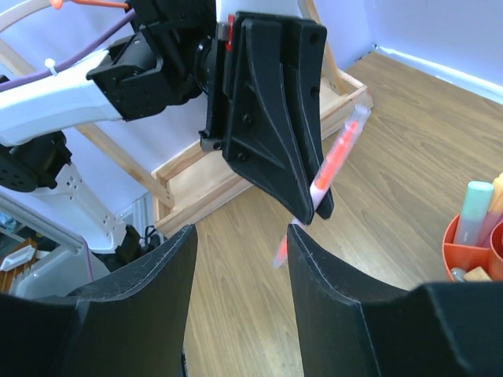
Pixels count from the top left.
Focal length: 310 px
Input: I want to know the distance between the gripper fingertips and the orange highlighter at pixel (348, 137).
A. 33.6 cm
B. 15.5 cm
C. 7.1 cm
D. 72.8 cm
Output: C
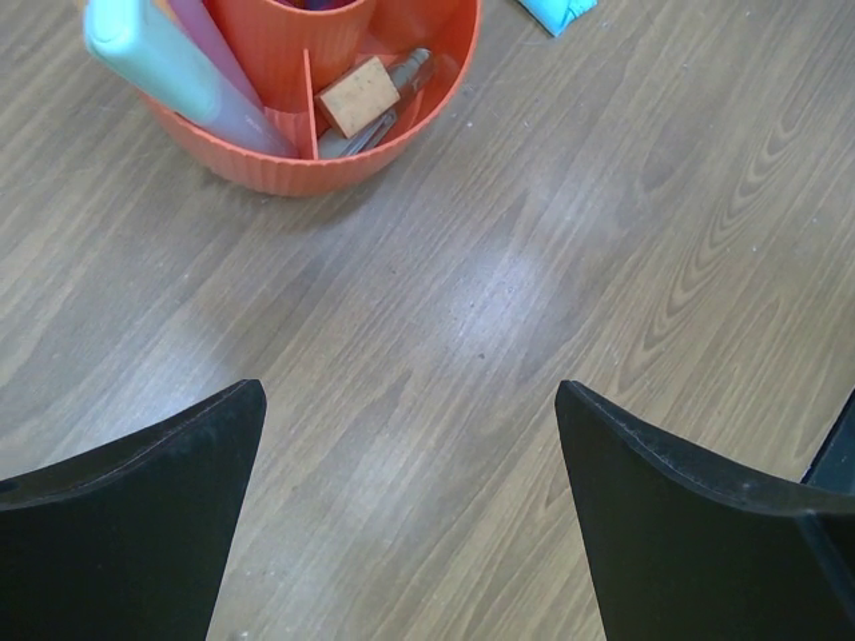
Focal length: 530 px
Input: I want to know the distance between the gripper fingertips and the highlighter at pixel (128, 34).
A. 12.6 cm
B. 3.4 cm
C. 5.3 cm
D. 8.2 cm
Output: A
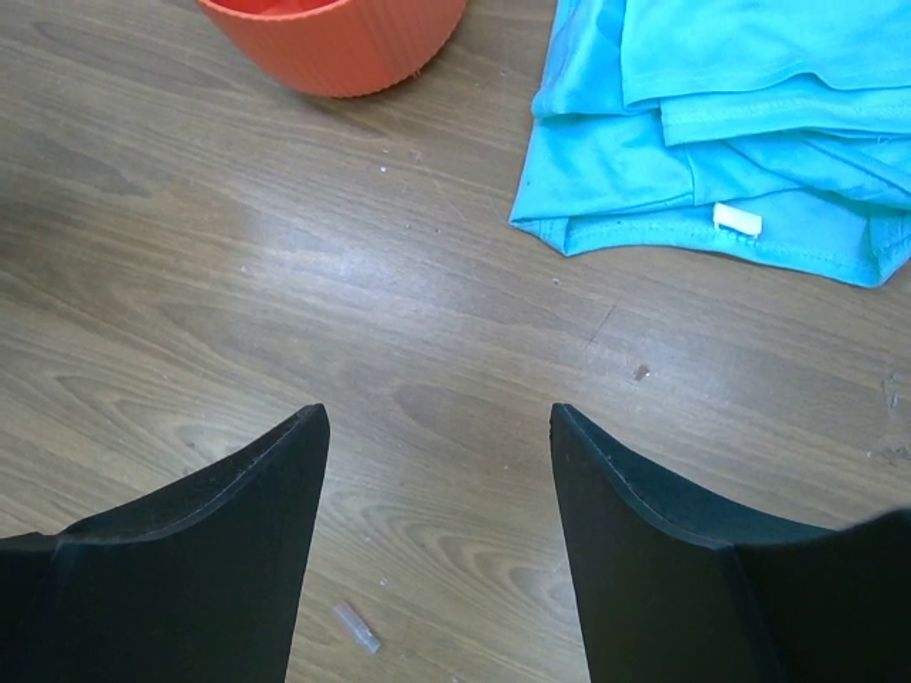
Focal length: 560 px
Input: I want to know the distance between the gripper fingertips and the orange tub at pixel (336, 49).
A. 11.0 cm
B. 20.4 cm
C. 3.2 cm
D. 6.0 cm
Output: B
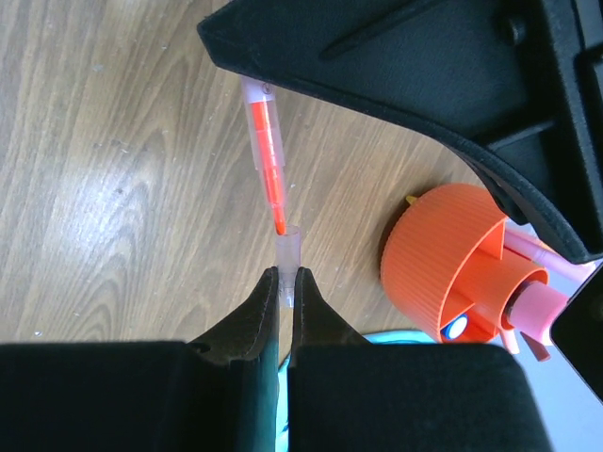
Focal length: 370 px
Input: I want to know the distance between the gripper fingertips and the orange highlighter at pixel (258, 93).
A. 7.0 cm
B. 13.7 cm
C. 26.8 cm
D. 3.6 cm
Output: A
